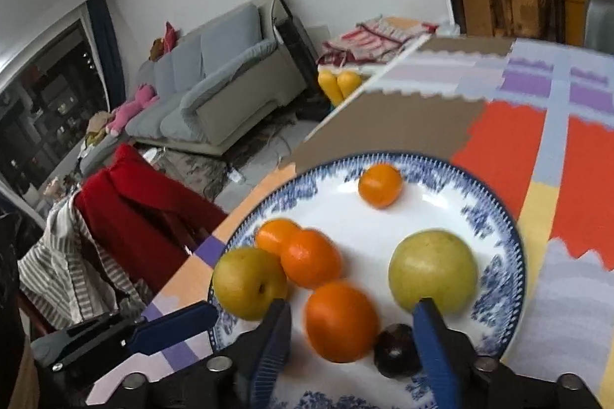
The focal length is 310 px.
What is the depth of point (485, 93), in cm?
30.9
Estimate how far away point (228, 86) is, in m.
1.506
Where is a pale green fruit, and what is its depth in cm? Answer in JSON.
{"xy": [434, 265], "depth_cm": 14.2}
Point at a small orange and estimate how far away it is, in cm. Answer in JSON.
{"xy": [340, 319], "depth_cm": 14.4}
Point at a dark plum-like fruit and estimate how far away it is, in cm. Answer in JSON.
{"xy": [395, 353], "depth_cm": 13.5}
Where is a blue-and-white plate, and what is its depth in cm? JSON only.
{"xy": [323, 399], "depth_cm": 14.2}
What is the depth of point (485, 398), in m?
0.064
